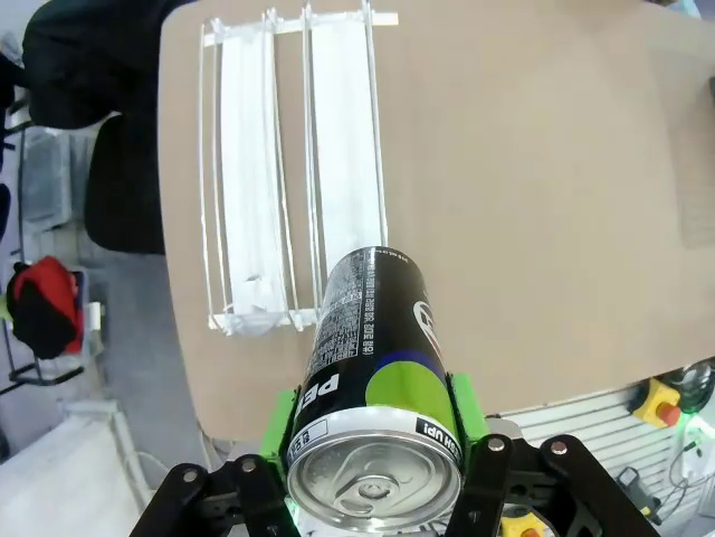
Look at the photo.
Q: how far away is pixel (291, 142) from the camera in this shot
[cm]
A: About 44.4 cm.
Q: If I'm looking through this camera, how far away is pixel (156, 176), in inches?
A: About 35.9 in.
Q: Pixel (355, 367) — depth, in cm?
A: About 12.3 cm.
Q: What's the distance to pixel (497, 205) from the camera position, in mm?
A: About 461 mm.
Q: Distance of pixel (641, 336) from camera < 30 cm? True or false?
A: False.
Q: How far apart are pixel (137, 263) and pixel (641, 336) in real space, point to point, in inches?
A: About 60.6 in.
